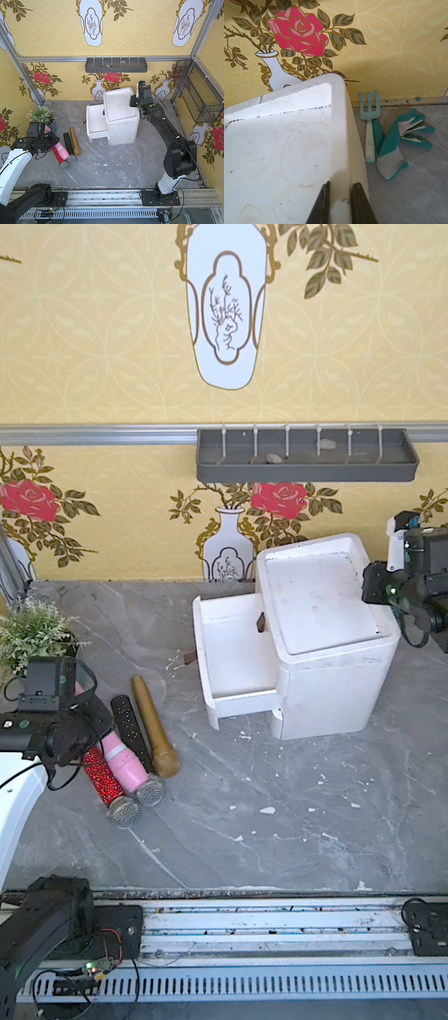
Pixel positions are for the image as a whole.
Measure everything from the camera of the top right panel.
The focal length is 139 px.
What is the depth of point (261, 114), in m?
0.201
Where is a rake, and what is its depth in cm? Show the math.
Position in the image: (370, 133)
Opposite edges: (368, 91), (373, 162)
Span in the image = sqrt((373 - 368)^2 + (162 - 91)^2) = 71 px
Real span: about 18.9 cm
Distance from the camera = focal length * real span / span in the image = 139 * 18.9 / 71 = 37.0 cm
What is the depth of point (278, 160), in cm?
15.2
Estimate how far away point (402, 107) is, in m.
0.408
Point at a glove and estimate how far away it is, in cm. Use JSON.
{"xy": [391, 146], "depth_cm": 31.9}
